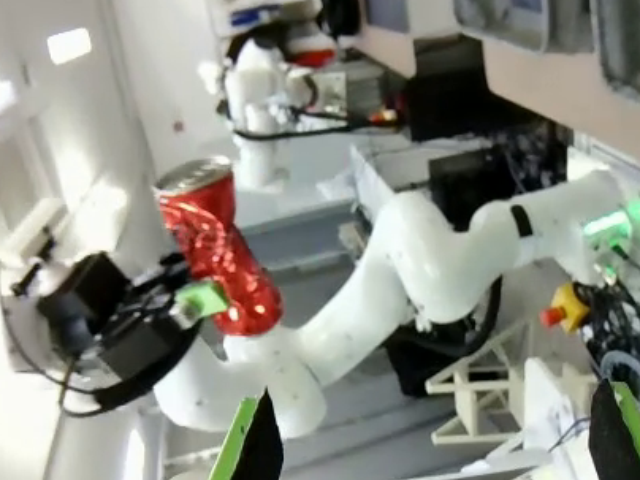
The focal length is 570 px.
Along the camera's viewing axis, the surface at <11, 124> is 2.83 m out.
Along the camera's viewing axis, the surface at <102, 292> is 0.44 m out.
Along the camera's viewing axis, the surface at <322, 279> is 5.41 m out.
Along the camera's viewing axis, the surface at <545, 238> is 0.86 m out.
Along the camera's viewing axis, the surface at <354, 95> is 2.29 m out.
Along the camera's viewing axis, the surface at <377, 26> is 2.07 m out.
